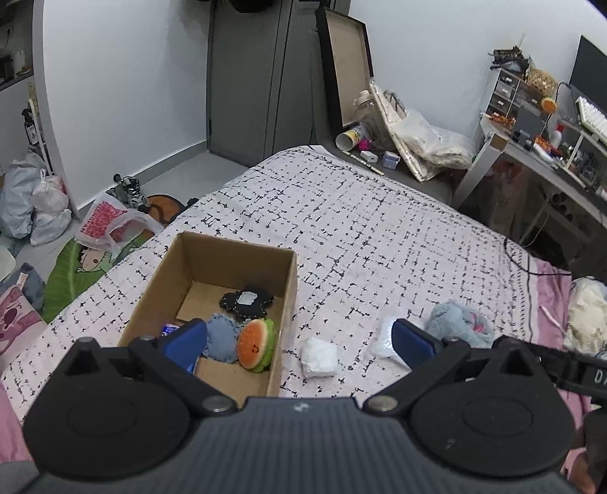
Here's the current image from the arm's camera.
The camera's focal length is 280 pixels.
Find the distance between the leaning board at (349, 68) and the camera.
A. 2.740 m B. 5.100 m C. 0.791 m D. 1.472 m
C
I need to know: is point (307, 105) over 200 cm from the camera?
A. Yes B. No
B
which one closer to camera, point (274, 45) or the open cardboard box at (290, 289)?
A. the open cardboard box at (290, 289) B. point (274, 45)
A
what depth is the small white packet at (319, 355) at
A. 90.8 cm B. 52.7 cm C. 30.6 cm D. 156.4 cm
C
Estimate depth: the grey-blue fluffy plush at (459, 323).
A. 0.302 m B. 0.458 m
A
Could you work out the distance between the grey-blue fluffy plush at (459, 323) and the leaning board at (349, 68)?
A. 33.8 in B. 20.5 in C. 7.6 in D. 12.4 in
A
